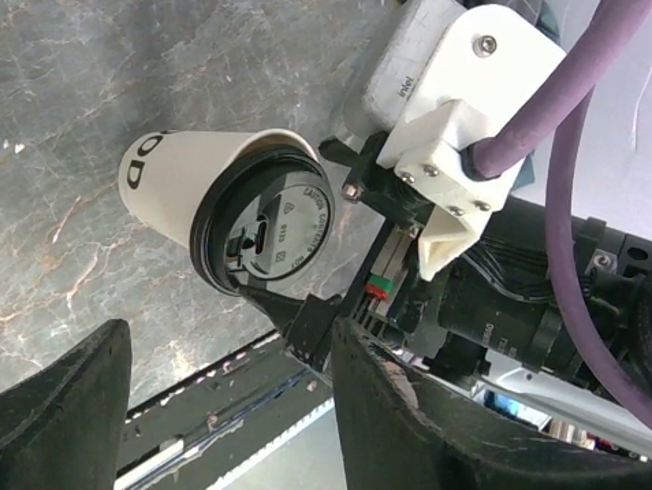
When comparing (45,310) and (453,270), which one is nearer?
(453,270)

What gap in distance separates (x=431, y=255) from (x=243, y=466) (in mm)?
424

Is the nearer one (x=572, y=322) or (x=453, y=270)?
(x=572, y=322)

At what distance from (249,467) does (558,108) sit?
50.8 cm

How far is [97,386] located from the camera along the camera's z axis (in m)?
0.106

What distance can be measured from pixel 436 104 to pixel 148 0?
273 mm

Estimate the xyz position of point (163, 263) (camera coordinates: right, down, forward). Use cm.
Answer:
(-11.9, 1.3, 41.6)

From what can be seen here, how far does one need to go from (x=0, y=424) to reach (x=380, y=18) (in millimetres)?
528

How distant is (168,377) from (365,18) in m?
0.347

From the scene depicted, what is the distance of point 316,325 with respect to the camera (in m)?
0.199

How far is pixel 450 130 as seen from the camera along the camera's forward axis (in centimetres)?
13.3

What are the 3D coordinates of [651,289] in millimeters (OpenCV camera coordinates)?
(86, 12, 172)

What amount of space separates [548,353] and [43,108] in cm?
28.4

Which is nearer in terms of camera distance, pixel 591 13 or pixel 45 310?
pixel 45 310

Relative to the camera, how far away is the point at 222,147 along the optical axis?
1.010 ft

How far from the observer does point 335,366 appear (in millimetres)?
142

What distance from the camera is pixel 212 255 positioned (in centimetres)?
30.4

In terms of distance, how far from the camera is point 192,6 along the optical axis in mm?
382

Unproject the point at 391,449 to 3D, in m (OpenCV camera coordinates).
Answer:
(0.010, 0.032, 0.094)

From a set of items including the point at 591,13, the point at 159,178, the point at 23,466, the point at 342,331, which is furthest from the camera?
the point at 591,13

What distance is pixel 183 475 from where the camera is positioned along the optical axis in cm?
48.6

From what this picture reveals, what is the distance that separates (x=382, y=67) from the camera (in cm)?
15.2

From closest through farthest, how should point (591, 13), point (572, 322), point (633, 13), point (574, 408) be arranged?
point (633, 13), point (572, 322), point (574, 408), point (591, 13)
